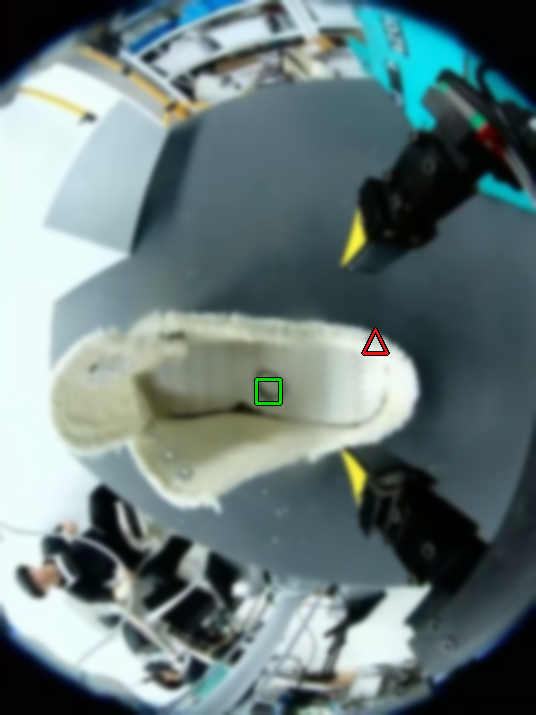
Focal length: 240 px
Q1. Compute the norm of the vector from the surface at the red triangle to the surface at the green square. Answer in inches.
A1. 3.5

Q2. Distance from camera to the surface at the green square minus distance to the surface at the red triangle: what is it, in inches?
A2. 2.4

